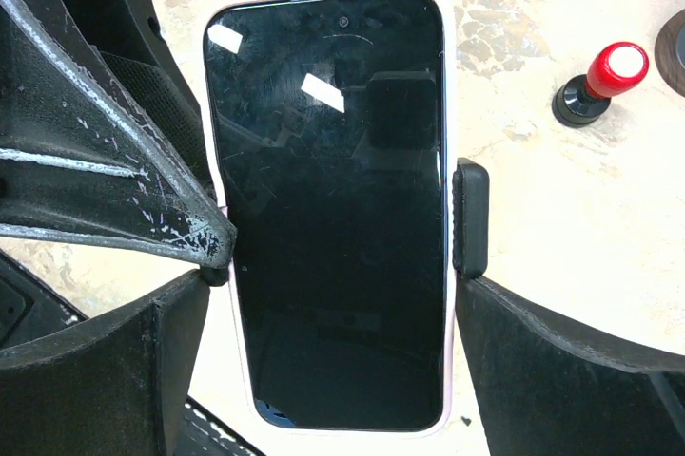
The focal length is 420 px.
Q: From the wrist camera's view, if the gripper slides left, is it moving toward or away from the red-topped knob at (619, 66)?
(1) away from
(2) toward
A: 1
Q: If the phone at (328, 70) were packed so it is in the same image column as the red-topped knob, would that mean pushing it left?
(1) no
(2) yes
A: 1
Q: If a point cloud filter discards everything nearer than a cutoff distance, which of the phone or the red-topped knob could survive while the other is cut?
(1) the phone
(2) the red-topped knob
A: 2
